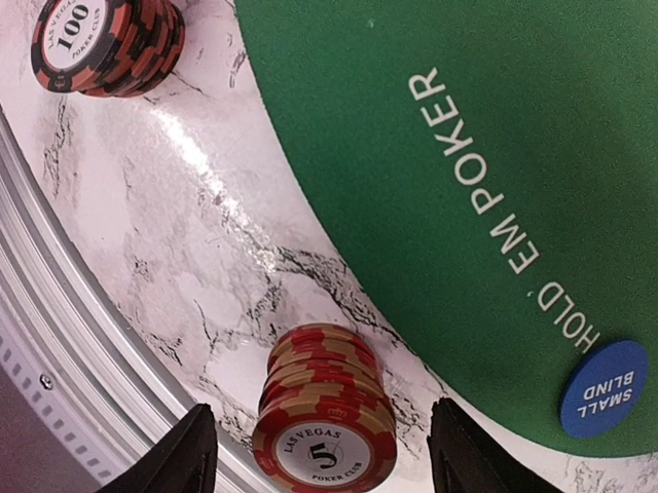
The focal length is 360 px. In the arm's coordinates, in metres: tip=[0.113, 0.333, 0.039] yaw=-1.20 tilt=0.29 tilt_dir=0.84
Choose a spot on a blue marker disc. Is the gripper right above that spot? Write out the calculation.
Blue marker disc: pixel (607, 385)
Where the gripper would land: (324, 423)
Gap right in the image ≈ 0.114 m
Gap up in the image ≈ -0.009 m, ignoring height (the point only appears above the landing spot because of the viewpoint)
Image right, in the arm's axes = (cos(yaw), sin(yaw)) = (cos(-1.20), sin(-1.20)) = (0.362, -0.932)
Image up, in the arm's axes = (-sin(yaw), cos(yaw)) = (0.932, 0.362)
Move = gap right * image right + gap up * image up = 0.114 * (0.362, -0.932) + (-0.009) * (0.932, 0.362) = (0.033, -0.110) m
New position = tip + move = (0.113, 0.333) + (0.033, -0.110) = (0.146, 0.223) m
Distance to move = sqrt(0.033^2 + (-0.110)^2) = 0.115 m
Lined up (within 0.02 m)? 0.115 >= 0.02, so no
